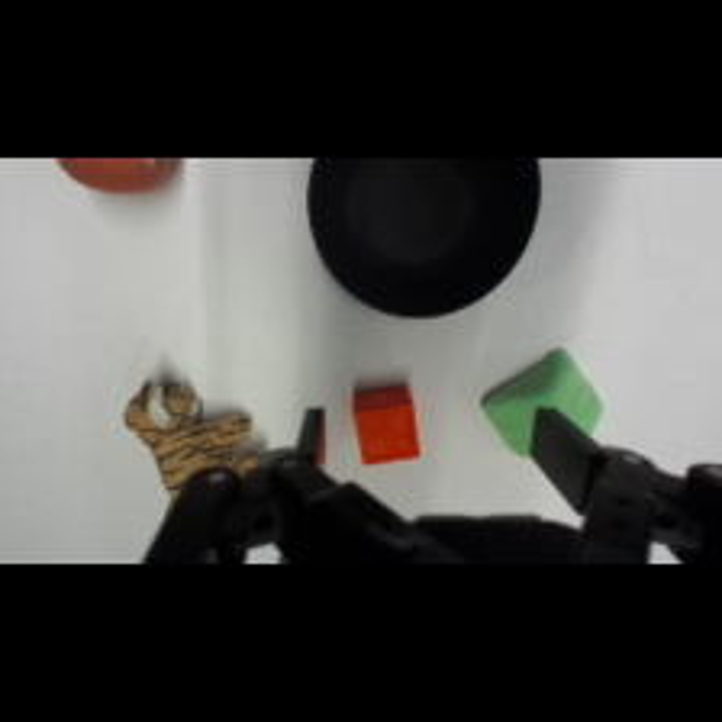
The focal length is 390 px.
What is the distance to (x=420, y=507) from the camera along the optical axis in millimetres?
455

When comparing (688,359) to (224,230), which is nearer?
(224,230)

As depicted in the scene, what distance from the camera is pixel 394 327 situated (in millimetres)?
392

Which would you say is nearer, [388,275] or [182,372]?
[388,275]

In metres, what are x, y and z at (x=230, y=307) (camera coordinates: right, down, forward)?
(-0.131, -0.058, 0.387)

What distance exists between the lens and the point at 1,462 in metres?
0.44

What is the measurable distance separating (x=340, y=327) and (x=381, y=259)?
7.8 cm

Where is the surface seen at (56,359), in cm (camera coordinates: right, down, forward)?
(-31.6, -0.7, 40.4)

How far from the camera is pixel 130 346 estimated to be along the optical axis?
399mm

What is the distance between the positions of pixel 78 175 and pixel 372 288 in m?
0.24

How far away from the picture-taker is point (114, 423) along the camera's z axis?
0.43 m

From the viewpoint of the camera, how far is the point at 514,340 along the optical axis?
0.40m

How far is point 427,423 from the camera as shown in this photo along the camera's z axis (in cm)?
42.4

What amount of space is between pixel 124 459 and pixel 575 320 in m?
0.51

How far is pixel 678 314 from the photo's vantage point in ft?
1.27

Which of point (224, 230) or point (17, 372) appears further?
point (17, 372)

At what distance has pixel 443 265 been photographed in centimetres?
36.5

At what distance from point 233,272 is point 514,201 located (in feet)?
0.85

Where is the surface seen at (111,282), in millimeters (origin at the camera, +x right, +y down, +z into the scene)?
(-245, -82, 380)

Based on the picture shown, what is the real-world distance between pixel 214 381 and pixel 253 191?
0.633ft

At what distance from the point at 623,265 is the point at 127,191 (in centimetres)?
45.0
